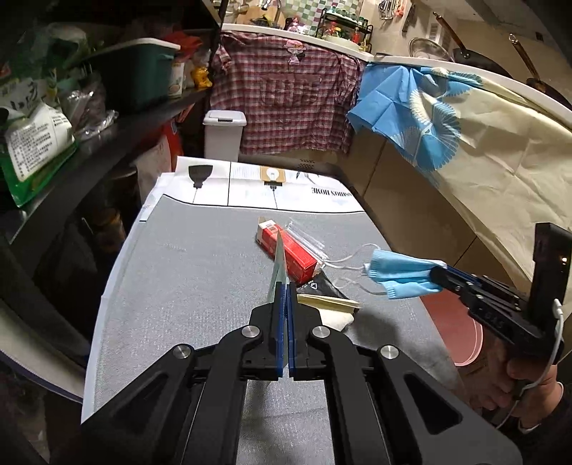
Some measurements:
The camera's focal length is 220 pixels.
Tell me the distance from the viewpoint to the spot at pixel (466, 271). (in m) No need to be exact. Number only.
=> 0.47
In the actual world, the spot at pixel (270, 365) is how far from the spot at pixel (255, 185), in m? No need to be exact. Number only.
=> 0.43
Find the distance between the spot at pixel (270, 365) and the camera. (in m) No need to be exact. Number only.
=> 0.06
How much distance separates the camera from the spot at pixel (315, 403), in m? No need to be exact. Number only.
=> 0.18
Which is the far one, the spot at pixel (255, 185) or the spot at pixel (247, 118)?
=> spot at pixel (247, 118)
